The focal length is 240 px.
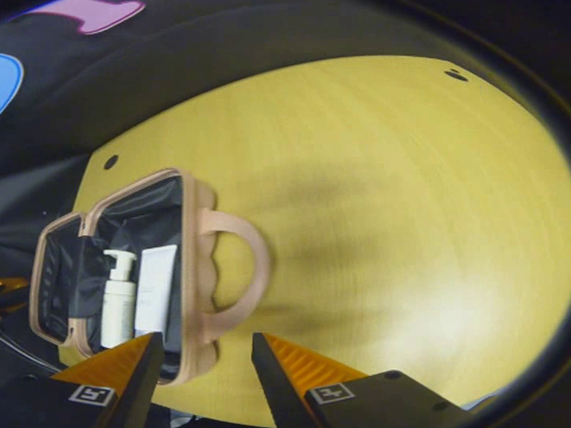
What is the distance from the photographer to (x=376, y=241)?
259 millimetres

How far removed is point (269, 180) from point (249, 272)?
14.2 cm

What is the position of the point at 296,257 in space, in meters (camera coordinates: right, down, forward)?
(0.014, 0.055, 0.275)

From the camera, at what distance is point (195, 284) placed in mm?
231

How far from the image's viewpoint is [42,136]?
0.315 meters

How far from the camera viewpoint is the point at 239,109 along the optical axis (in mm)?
413

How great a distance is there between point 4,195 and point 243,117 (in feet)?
2.028

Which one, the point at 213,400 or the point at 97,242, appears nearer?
the point at 213,400

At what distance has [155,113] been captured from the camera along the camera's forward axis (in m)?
0.502

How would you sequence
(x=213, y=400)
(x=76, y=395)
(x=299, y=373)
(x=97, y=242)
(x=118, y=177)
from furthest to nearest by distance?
(x=118, y=177)
(x=97, y=242)
(x=213, y=400)
(x=299, y=373)
(x=76, y=395)

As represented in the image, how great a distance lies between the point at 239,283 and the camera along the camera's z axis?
27.8cm

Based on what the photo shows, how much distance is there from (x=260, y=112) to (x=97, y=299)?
450 millimetres

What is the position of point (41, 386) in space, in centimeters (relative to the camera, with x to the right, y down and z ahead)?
(-7.9, 6.7, 2.6)

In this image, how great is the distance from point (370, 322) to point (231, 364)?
0.175m

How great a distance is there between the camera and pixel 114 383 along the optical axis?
0.053 meters

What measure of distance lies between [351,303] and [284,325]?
81 mm

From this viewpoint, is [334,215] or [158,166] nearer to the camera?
[334,215]

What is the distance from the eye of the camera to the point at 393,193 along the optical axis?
0.904 feet

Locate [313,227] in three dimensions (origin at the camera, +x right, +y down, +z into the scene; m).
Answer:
(0.034, 0.016, 0.285)

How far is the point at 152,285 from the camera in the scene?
268mm

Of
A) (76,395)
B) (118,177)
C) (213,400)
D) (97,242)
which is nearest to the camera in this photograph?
(76,395)

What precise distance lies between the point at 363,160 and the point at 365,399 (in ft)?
0.983

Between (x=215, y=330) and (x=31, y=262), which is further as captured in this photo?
(x=31, y=262)
